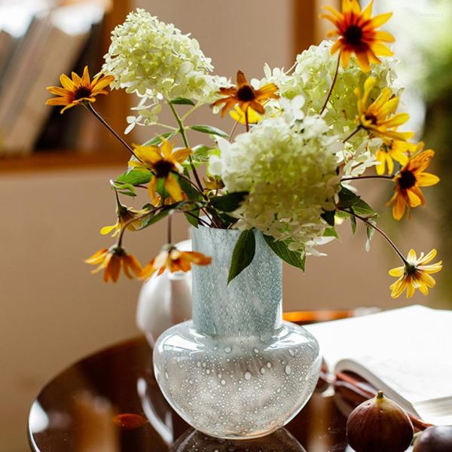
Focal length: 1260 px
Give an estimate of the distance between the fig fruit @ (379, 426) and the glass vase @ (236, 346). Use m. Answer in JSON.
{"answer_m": 0.142}
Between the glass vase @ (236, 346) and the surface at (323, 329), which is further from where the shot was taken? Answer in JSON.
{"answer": "surface at (323, 329)"}
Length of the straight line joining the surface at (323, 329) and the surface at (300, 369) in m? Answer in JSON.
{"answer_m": 0.326}
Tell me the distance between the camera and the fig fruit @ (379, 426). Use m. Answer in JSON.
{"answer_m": 1.099}
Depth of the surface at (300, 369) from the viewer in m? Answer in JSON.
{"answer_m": 1.119}
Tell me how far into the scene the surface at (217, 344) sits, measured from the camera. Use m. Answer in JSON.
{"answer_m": 1.112}
